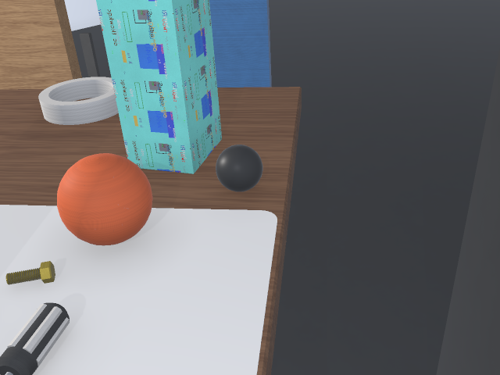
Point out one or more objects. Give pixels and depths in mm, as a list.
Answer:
- ball (239,168): 409 mm

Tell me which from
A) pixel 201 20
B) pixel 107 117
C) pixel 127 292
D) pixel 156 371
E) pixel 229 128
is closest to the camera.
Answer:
pixel 156 371

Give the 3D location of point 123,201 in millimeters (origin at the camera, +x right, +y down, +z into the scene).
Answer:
(-85, 10, 341)

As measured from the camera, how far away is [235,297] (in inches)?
12.65

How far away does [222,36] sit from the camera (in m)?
2.275

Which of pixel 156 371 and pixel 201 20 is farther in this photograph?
pixel 201 20

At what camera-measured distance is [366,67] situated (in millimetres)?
2709

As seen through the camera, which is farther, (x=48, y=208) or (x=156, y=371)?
(x=48, y=208)

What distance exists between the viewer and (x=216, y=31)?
7.439ft

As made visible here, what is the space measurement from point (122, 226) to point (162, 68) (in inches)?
5.73

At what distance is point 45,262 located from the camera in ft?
1.122

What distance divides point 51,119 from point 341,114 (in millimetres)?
1725

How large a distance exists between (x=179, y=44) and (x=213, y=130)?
4.41 inches

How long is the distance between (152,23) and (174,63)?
0.114 ft

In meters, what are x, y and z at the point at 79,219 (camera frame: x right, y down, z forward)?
(-0.114, 0.021, 0.339)

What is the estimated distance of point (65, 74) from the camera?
140.4 centimetres

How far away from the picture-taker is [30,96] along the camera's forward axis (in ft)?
2.222

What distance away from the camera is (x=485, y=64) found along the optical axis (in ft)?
8.682
